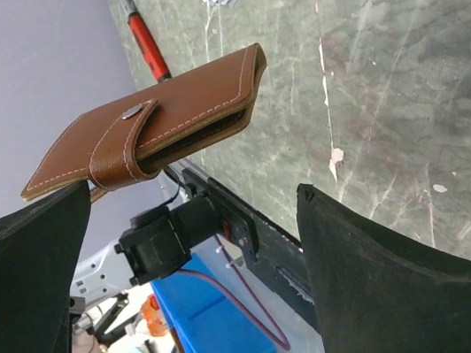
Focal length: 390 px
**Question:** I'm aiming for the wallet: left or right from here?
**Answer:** left

